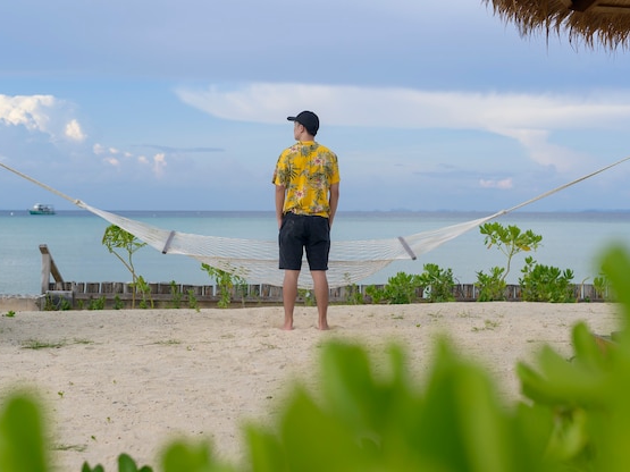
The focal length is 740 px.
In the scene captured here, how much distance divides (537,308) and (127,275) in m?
20.0

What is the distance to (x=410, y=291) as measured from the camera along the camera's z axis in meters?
6.39

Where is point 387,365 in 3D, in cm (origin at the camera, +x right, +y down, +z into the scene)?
(2, 4, 21)

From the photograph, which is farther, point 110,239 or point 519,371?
point 110,239

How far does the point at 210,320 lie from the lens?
519 centimetres

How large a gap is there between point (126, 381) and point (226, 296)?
3.16 m

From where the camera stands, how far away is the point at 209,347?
4.13 metres

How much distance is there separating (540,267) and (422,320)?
1813 millimetres

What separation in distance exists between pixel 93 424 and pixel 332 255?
3.17 metres

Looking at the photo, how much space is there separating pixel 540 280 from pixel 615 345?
254 inches

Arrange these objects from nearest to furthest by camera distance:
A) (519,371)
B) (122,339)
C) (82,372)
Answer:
(519,371)
(82,372)
(122,339)

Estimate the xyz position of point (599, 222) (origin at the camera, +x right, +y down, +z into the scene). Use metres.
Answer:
(20.48, -0.94, 53.40)

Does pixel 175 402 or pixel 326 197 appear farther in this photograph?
pixel 326 197

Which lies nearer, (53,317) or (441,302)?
(53,317)

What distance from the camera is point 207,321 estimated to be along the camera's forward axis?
202 inches

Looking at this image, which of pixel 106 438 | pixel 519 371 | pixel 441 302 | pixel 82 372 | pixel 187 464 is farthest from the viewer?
pixel 441 302

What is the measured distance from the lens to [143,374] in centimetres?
344

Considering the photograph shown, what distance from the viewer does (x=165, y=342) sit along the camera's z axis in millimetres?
4335

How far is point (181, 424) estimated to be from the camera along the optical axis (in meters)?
2.70

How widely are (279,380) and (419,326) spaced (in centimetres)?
172

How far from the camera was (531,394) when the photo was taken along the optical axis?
27 centimetres

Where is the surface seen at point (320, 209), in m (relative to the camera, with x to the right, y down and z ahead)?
(0.04, -0.17, 4.78)

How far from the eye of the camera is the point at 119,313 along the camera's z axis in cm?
539
